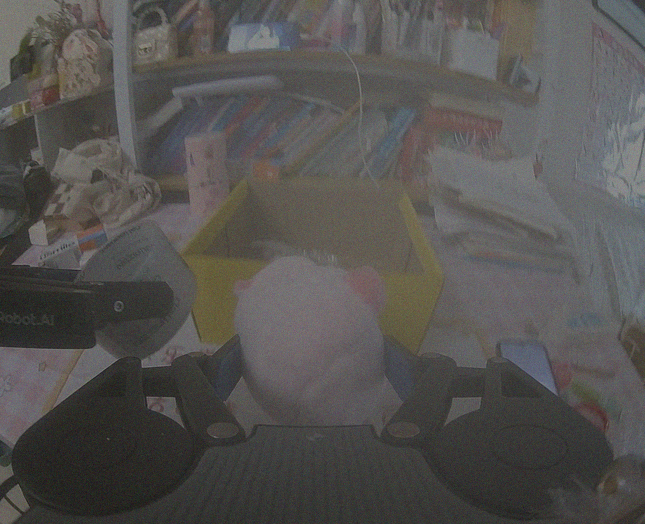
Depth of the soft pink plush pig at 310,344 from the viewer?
Around 10.2 centimetres.
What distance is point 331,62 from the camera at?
About 55.7 centimetres.
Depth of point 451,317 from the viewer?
Looks like 38.7 centimetres.
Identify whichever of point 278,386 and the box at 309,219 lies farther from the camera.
The box at 309,219 is further away.
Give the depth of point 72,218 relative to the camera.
The depth is 48.1 centimetres.
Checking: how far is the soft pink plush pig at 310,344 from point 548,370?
34.9 centimetres or so.
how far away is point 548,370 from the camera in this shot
Roughly 28.4 centimetres.
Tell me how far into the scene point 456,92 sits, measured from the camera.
59.8 centimetres, roughly.
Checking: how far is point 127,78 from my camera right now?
Looks like 47.9 centimetres.
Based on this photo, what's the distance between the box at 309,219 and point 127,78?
52.3 centimetres
